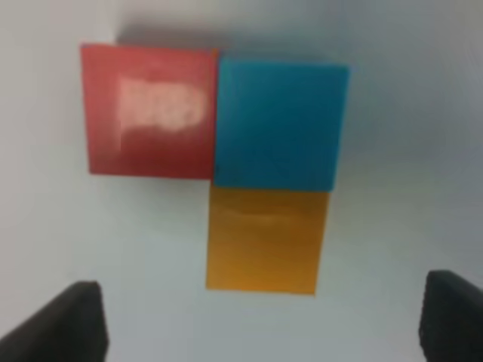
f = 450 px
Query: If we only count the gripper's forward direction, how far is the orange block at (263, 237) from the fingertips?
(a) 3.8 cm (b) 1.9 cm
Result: (a)
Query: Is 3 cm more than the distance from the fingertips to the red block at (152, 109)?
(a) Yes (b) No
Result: (b)
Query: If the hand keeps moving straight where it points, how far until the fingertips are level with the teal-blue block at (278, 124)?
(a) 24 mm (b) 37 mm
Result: (b)
